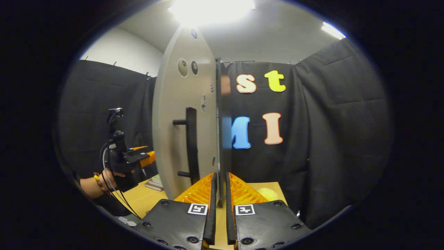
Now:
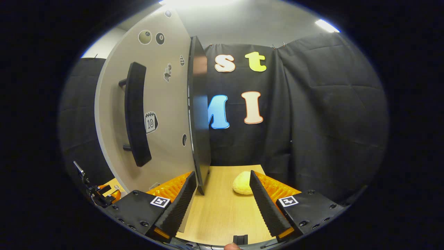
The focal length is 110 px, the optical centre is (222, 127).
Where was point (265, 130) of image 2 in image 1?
[284, 150]
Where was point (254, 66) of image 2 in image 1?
[274, 86]
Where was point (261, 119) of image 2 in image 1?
[280, 140]
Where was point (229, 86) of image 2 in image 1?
[251, 108]
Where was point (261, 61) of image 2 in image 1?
[280, 80]
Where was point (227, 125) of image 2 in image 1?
[249, 146]
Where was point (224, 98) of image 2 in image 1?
[247, 119]
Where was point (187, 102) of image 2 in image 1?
[216, 128]
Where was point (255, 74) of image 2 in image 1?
[275, 95]
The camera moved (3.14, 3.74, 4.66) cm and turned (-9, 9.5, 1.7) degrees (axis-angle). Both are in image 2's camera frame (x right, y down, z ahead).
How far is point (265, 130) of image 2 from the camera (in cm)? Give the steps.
Match in image 1: (284, 150)
Lens distortion: too large to triangulate
Estimated depth ~ 83.5 cm
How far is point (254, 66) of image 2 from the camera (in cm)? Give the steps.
Match in image 1: (274, 86)
Lens distortion: too large to triangulate
Estimated depth ~ 80.5 cm
